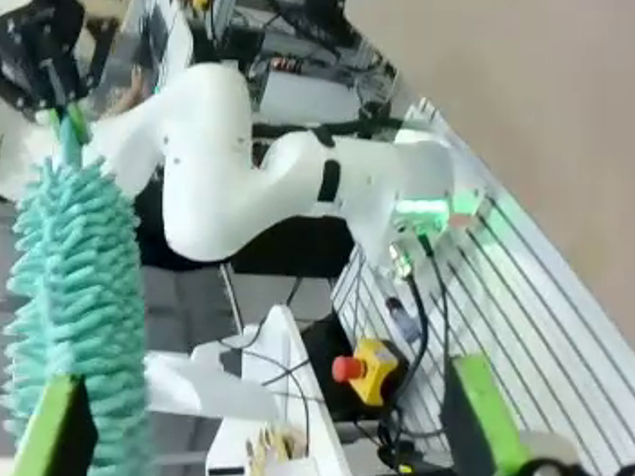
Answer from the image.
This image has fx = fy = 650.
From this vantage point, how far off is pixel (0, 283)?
334 centimetres

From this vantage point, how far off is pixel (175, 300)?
358 centimetres

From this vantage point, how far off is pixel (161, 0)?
248 centimetres

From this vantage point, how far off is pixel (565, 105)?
54 centimetres

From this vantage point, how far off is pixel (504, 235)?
81 centimetres

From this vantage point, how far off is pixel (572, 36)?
53 centimetres

